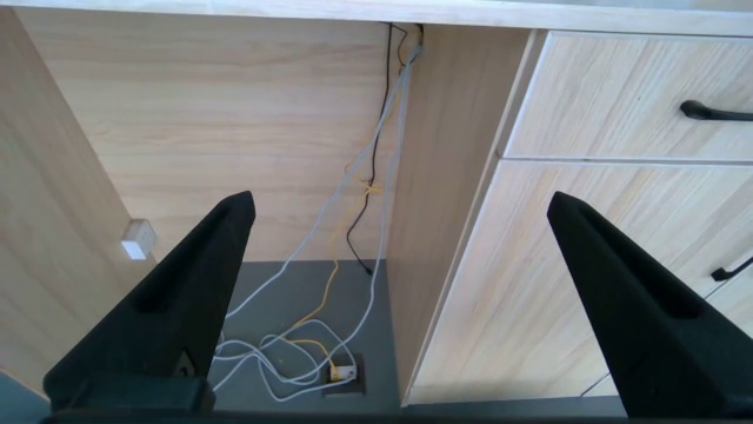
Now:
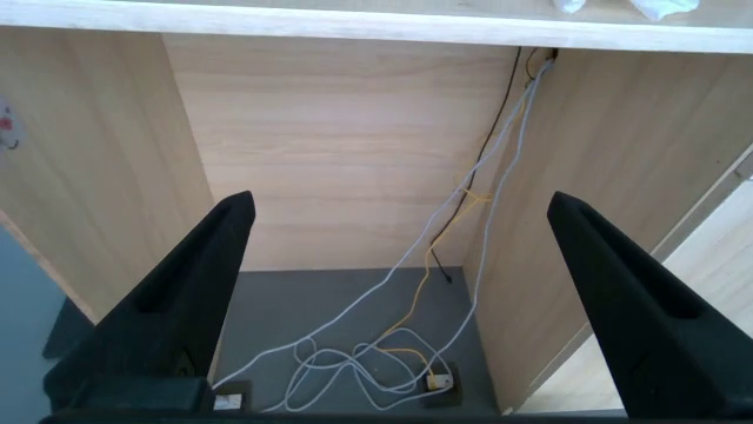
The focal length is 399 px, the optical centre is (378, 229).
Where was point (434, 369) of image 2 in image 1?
[335, 360]
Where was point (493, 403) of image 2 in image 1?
[396, 395]
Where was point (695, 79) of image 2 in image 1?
[474, 58]
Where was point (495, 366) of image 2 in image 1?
[398, 359]
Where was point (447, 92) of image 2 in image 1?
[327, 80]
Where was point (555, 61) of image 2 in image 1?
[423, 47]
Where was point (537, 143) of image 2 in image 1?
[412, 131]
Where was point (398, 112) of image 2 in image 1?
[282, 101]
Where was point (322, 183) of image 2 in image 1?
[223, 173]
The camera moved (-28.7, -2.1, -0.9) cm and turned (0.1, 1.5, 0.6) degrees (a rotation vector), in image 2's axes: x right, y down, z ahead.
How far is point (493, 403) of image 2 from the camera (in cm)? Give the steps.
Same point in image 1: (396, 395)
Lens distortion: small
Corrected for the turn = (396, 395) rotated by (-0.1, -1.5, -0.6) degrees = (387, 396)
Parallax in x = 387 - 493 = -106 px
Pixels from centre = 387 - 378 = 9 px
Depth = (focal length * move right - pixels from centre * move ahead) / parallax = (399 * (-28.7) - 9 * (-0.9)) / (-106) = (-11451.3 - (-8.1)) / (-106) = -11443.2 / (-106) = 108.0 cm
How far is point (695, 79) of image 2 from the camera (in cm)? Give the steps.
Same point in image 1: (474, 58)
Lens distortion: small
Corrected for the turn = (474, 58) rotated by (-0.1, -1.5, -0.6) degrees = (461, 59)
Parallax in x = 461 - 695 = -234 px
Pixels from centre = 461 - 378 = 83 px
Depth = (focal length * move right - pixels from centre * move ahead) / parallax = (399 * (-28.7) - 83 * (-0.9)) / (-234) = (-11451.3 - (-74.7)) / (-234) = -11376.6 / (-234) = 48.6 cm
